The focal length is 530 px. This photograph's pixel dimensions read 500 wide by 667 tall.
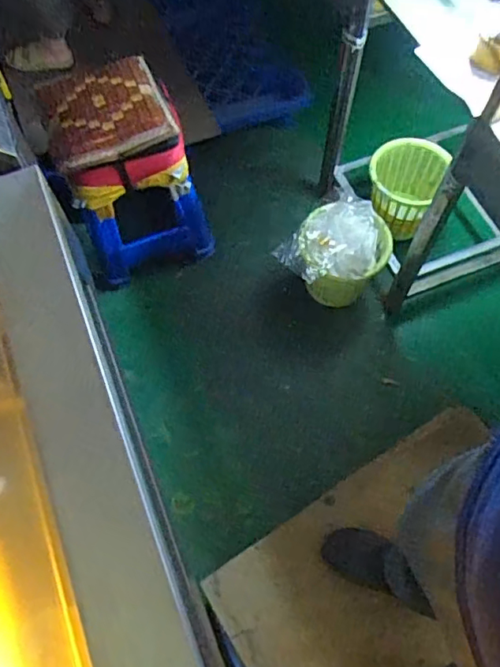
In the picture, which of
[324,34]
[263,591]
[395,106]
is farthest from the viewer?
[395,106]

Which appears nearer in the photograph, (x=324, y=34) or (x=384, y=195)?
(x=324, y=34)

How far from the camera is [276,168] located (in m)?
1.863

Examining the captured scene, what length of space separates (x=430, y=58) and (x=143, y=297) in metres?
0.984

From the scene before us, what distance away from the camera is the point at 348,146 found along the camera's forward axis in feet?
5.532

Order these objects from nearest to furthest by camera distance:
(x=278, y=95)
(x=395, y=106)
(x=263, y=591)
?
(x=263, y=591) → (x=395, y=106) → (x=278, y=95)

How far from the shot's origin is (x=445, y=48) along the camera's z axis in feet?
3.408

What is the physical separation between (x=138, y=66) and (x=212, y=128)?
1.734ft

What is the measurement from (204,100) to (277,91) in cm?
26.8

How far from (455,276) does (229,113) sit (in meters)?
0.945

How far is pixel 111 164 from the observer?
1317 millimetres

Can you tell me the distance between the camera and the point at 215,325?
1.673 m

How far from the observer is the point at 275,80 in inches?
70.10

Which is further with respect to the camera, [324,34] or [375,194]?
[375,194]

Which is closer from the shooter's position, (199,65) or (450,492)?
(450,492)

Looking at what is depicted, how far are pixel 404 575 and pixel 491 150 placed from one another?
3.033ft

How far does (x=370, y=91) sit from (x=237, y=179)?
0.589 m

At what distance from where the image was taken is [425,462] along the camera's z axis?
1.329m

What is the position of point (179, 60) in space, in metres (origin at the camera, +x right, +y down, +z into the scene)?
(-0.242, -0.939, 1.832)

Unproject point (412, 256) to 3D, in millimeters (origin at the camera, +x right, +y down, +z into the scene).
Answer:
(473, -224, 1557)

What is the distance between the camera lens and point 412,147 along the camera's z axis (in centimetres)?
161.6

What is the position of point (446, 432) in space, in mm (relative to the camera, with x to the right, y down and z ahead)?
(495, 249, 1342)

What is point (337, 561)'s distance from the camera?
1236 mm
